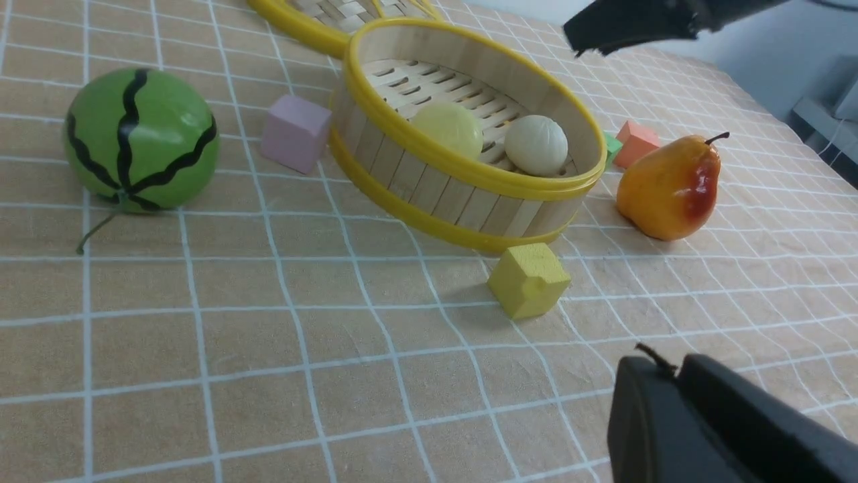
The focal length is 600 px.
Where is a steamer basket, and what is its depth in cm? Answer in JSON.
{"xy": [418, 62], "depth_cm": 55.4}
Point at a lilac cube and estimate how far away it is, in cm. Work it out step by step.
Position in the image: (296, 128)
Edge pixels: (281, 163), (308, 101)
Span in pixels = √((308 − 281)² + (163 − 101)²) = 68 px
Physical span ≈ 4.7 cm
Depth = focal length × physical span ÷ span in pixels = 600 × 4.7 ÷ 68 = 41.5 cm
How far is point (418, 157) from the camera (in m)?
0.399
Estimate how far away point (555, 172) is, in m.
0.479
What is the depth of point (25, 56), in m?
0.402
